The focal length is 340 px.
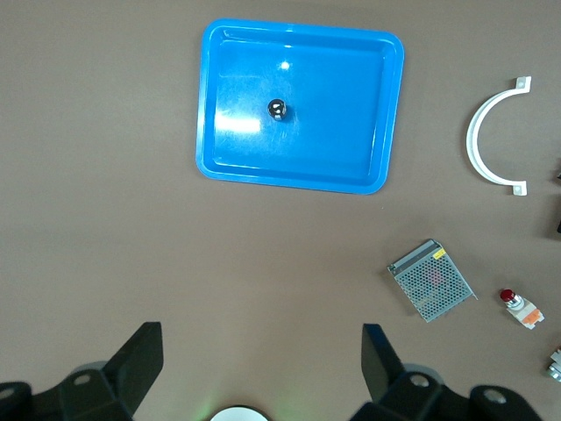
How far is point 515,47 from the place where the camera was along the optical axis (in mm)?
564

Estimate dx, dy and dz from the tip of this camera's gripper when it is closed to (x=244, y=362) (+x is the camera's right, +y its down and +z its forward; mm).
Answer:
(-69, 240, 525)

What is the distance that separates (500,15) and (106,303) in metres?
0.89

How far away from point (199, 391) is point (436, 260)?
1.782 ft

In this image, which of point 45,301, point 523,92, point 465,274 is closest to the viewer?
point 523,92

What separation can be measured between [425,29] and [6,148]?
2.574 ft

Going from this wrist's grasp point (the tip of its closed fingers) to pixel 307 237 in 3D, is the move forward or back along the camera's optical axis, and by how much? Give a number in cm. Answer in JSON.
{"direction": "forward", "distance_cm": 47.3}

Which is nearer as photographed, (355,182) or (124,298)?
(355,182)

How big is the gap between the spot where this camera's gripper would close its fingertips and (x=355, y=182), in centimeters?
47.1

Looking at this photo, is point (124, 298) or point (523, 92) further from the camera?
point (124, 298)

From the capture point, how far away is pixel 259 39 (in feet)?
1.88

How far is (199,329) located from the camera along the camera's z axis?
681 millimetres

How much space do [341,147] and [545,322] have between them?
51.7cm

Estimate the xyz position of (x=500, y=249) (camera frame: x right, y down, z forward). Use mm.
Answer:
(404, 65, 625)

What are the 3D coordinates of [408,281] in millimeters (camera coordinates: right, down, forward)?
(225, 121, 606)

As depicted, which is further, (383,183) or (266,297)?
(266,297)

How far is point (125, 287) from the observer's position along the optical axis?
671 millimetres

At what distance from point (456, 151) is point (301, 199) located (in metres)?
0.29

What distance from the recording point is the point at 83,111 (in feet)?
2.02

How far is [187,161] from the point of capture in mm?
623

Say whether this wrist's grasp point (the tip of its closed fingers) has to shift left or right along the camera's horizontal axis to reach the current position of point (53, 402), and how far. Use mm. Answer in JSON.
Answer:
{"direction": "left", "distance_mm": 58}

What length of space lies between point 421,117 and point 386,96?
0.08m

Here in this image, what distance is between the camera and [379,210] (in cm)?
62.3

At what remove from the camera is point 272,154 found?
24.12 inches

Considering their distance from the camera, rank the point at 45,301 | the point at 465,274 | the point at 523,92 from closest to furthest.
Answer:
the point at 523,92
the point at 465,274
the point at 45,301

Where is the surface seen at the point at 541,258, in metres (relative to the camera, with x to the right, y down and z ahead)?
(0.479, 0.082, 0.625)

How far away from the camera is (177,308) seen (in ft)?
2.21
